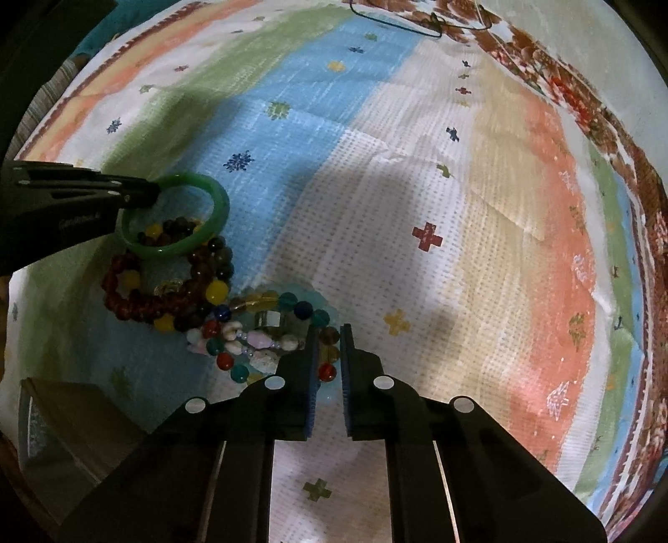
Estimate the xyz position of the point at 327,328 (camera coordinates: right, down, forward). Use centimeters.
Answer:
(-0.3, 2.9, 13.1)

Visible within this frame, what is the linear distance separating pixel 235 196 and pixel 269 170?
0.029 meters

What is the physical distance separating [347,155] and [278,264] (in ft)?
0.306

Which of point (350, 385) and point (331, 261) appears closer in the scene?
point (350, 385)

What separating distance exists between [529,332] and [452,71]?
330 mm

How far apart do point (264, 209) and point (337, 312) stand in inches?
3.04

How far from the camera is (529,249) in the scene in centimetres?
16.8

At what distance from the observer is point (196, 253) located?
0.136 m

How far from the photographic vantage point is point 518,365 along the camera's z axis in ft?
0.468

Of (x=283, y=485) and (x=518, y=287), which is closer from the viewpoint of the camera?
(x=283, y=485)

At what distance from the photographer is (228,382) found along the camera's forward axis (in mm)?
125

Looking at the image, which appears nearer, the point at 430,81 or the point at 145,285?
the point at 145,285

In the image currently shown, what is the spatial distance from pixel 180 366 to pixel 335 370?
90 mm

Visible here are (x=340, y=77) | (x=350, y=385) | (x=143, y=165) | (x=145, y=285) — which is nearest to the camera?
(x=350, y=385)

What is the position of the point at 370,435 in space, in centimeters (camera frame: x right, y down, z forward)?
(1.1, 4.9, 6.6)

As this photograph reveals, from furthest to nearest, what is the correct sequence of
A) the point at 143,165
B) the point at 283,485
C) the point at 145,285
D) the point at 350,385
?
the point at 143,165
the point at 145,285
the point at 283,485
the point at 350,385

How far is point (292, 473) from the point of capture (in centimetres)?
11.2

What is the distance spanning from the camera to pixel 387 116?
7.35 inches

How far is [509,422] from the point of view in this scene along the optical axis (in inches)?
5.14

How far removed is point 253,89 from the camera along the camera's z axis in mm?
189

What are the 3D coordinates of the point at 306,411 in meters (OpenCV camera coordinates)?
(-0.008, 0.042, 0.070)

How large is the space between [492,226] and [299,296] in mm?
150

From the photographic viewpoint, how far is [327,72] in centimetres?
20.6
